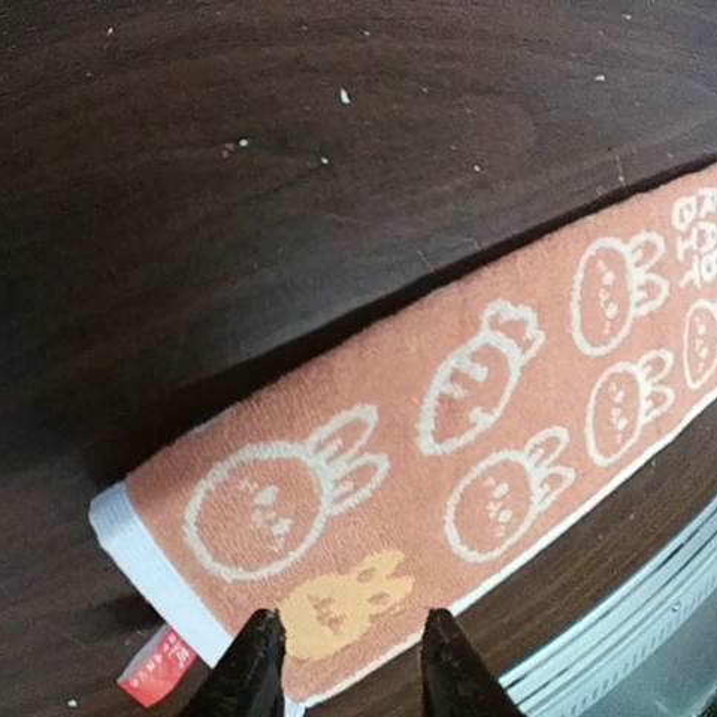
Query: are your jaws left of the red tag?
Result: no
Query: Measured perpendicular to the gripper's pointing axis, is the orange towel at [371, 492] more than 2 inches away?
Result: no
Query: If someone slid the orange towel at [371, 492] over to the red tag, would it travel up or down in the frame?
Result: down
